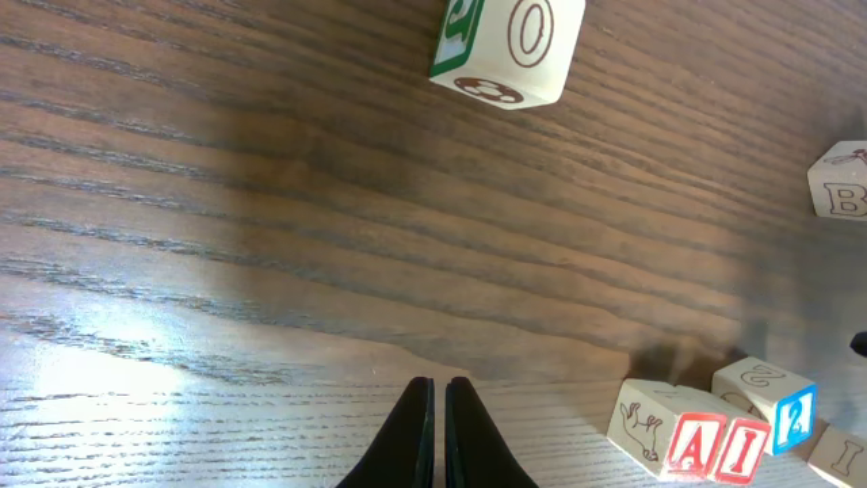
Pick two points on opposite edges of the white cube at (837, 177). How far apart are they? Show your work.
True size: about 3.7 cm
Opposite edges: (837, 144), (837, 217)
Size in the image = 217 - 144 = 73 px
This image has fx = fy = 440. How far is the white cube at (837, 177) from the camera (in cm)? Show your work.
Depth = focal length * true size / size in the image = 440 * 3.7 / 73 = 22.3 cm
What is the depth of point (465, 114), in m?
0.146
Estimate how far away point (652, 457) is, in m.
0.177
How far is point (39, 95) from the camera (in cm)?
10.4
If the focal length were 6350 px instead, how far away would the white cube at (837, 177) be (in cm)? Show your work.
Depth = focal length * true size / size in the image = 6350 * 3.7 / 73 = 321.8 cm
